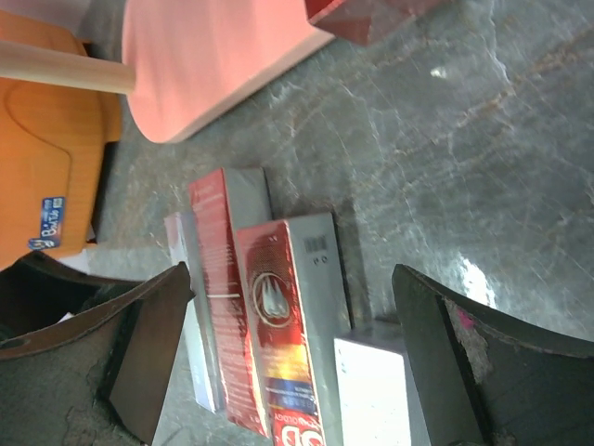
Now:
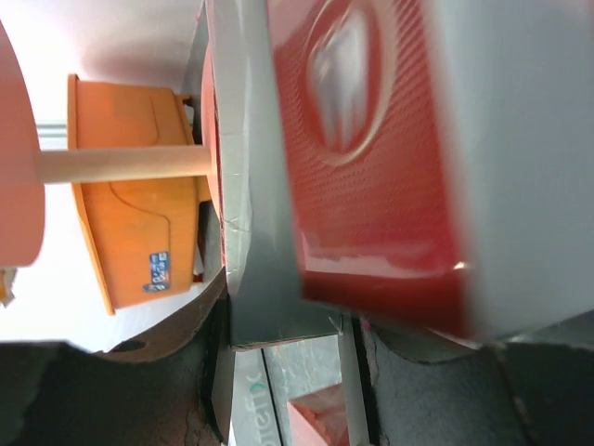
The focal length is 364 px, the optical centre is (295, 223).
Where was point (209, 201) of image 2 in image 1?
[117, 142]
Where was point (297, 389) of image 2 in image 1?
hidden
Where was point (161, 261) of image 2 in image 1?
[55, 209]
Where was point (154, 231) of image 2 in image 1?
[52, 168]
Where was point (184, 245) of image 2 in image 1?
[83, 192]
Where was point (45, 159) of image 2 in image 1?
out of view
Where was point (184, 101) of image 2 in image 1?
[82, 43]
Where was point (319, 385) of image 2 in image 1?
hidden
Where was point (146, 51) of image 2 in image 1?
out of view
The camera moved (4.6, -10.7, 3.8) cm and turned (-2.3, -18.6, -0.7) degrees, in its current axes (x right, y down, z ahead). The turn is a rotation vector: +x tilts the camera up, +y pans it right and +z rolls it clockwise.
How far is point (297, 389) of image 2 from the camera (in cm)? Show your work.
Same point in image 1: hidden, so can't triangulate
Estimated depth ≈ 30.1 cm
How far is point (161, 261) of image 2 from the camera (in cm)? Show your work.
Same point in image 1: (55, 209)
Lens distortion: small
Corrected for the turn = (55, 209) rotated by (2.3, 18.6, 0.7) degrees = (199, 195)
Shift in y = 195 - 261 = -66 px
Pixels from centre = 195 - 223 = -28 px
Depth = (focal length * move down - pixels from centre * move ahead) / shift = (364 * (-10.7) - (-28) * 3.8) / (-66) = (-3894.8 - (-106.4)) / (-66) = -3788.4 / (-66) = 57.4 cm
